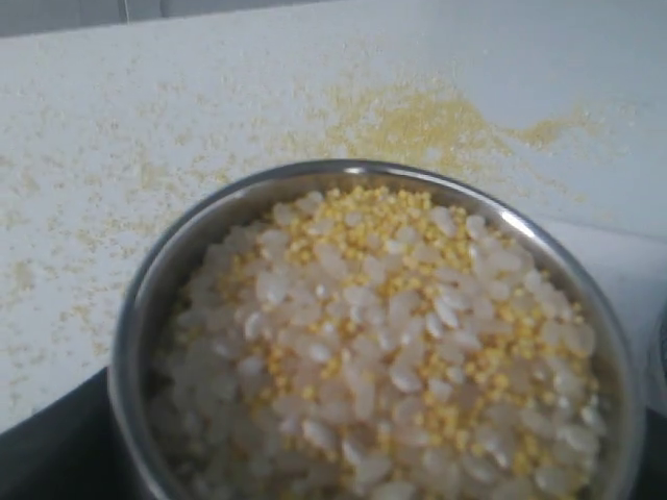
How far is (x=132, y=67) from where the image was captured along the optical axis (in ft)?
1.23

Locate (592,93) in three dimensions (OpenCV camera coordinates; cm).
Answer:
(21.2, -10.9, 42.2)

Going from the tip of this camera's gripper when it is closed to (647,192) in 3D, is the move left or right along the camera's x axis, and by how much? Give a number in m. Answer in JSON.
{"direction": "right", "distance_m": 0.197}

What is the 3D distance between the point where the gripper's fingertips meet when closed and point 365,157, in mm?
215

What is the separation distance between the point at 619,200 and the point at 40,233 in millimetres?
323

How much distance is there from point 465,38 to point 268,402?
470 mm

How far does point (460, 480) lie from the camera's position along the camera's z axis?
6.3 cm

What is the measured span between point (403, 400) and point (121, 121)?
297mm

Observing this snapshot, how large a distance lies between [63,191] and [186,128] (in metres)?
0.08

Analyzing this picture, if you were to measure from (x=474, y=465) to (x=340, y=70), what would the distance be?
374 millimetres

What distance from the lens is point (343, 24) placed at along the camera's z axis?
1.565ft

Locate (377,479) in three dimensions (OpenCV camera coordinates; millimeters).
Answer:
(6, 31, 63)

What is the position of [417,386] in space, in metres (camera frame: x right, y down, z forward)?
(0.013, 0.025, 0.079)

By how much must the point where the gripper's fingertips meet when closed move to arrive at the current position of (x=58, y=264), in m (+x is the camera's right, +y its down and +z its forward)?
(-0.126, -0.015, 0.115)

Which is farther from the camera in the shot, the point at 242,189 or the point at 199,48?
the point at 199,48

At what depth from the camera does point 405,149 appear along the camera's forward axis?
0.33 meters

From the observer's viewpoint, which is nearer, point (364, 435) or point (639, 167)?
point (364, 435)

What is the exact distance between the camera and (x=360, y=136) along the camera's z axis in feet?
1.11

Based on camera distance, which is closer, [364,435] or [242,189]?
[364,435]

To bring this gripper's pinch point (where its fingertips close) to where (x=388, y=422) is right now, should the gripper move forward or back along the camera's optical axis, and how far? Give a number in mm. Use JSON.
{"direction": "back", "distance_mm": 43}

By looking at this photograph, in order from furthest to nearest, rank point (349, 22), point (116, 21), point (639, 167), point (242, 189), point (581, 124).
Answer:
point (116, 21) > point (349, 22) > point (581, 124) > point (639, 167) > point (242, 189)

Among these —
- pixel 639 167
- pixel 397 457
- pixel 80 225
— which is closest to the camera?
pixel 397 457

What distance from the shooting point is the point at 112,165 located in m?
0.29

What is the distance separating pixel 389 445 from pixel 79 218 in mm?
232

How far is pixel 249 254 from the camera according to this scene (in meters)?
0.10

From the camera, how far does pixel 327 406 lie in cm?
7.8

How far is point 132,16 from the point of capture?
834 millimetres
